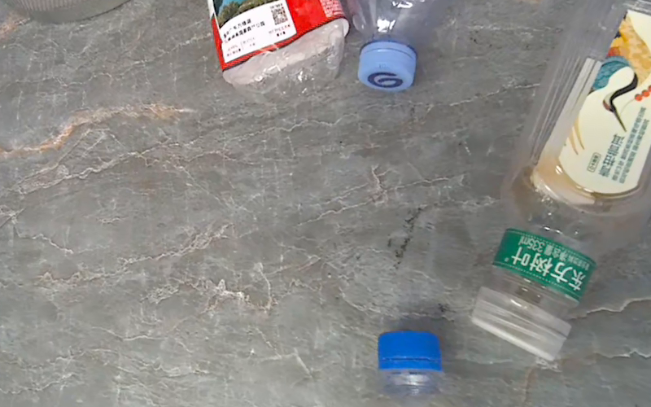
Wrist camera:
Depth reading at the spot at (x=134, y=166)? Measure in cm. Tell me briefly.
Somewhere near 35.8 cm.
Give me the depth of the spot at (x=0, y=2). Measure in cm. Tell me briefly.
About 41.1 cm.
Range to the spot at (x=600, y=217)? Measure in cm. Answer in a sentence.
I'd estimate 26.9 cm.
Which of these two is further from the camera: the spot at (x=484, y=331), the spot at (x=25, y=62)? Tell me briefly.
The spot at (x=25, y=62).
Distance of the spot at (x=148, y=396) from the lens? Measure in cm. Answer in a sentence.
It's 31.8 cm away.
